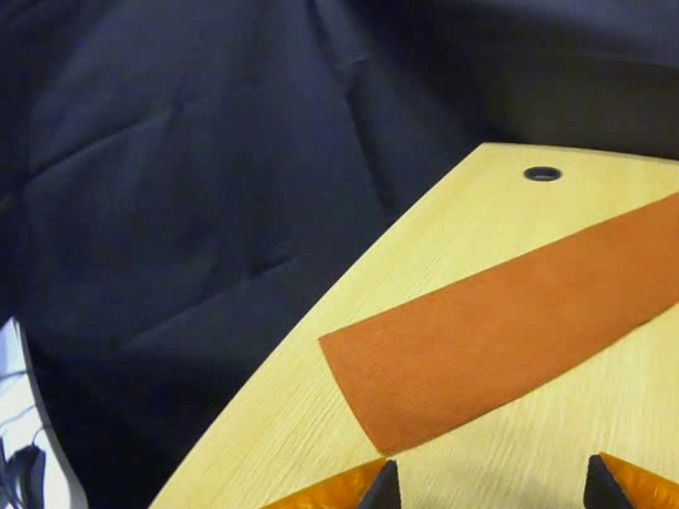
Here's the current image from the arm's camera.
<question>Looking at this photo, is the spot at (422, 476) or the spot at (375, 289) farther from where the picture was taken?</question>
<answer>The spot at (375, 289).</answer>
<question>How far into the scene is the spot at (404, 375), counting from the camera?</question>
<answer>0.287 meters.</answer>
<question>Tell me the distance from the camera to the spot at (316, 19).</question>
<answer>0.563 meters.</answer>
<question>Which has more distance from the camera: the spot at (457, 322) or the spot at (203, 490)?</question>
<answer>The spot at (457, 322).</answer>
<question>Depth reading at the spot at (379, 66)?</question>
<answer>0.620 meters.</answer>
